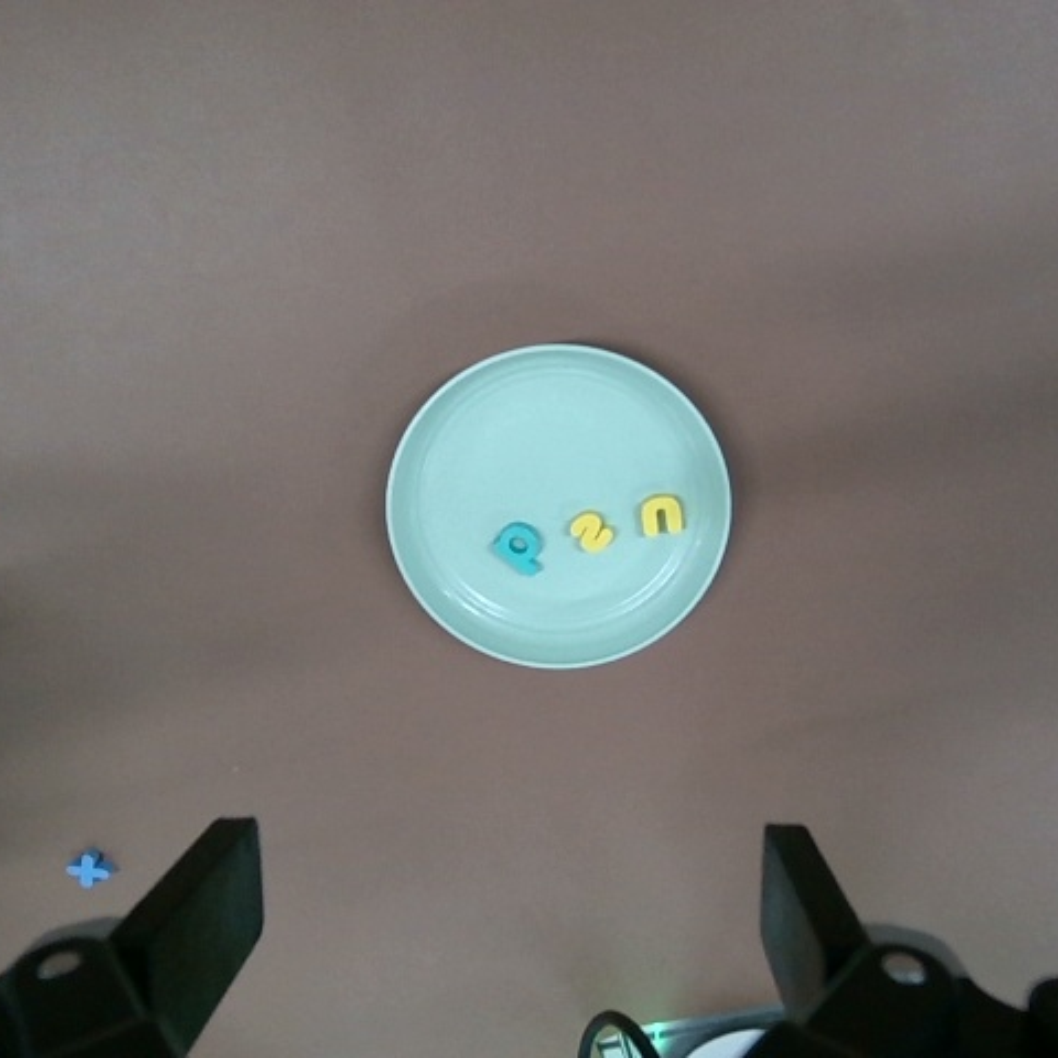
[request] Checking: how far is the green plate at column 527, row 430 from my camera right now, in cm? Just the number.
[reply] 49.6
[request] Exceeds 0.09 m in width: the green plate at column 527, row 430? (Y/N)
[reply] Y
